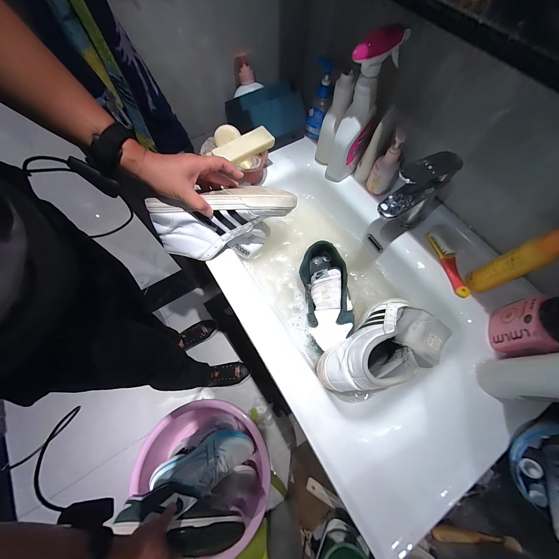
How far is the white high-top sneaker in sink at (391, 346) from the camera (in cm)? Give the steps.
Edges: (336, 392), (426, 310)
Real size across the view ≈ 22.7 cm
Size in pixels = √((426 - 336)² + (392 - 310)²) = 122 px
Focal length ≈ 240 px
Depth = focal length · real size / size in pixels = 240 · 22.7 / 122 = 44.7 cm
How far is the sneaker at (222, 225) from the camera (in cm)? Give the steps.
Edges: (151, 221), (296, 205)
Real size across the view ≈ 30.1 cm
Size in pixels = √((296 - 151)² + (221 - 205)²) = 146 px
Depth = focal length · real size / size in pixels = 240 · 30.1 / 146 = 49.5 cm
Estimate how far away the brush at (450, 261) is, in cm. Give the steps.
Edges: (433, 233), (467, 297)
Real size across the view ≈ 14.9 cm
Size in pixels = √((467 - 433)² + (297 - 233)²) = 72 px
Depth = focal length · real size / size in pixels = 240 · 14.9 / 72 = 49.7 cm
